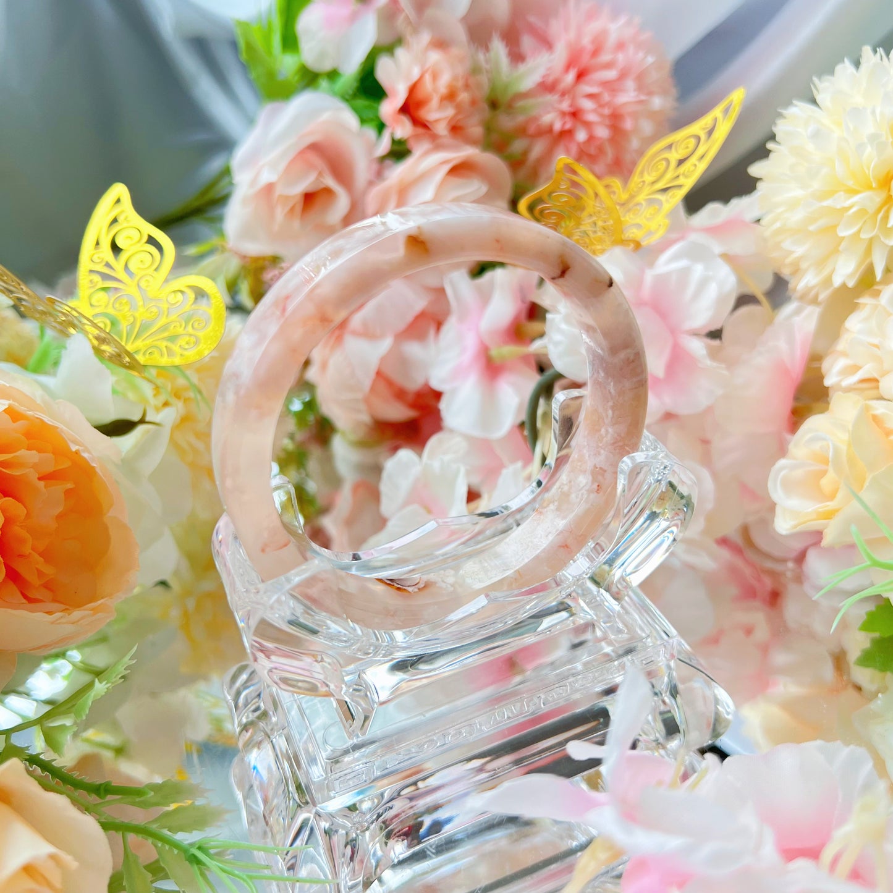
<question>How far away from the viewer does the yellow butterfly ornament at <641, 191> sit (centimetres)? Number only.</question>
<answer>26.0</answer>
<question>Report the point-to-point distance between the yellow butterfly ornament at <641, 191> and the pink carnation at <431, 91>. (Unit: centimetres) Number only.</question>
<answer>5.3</answer>
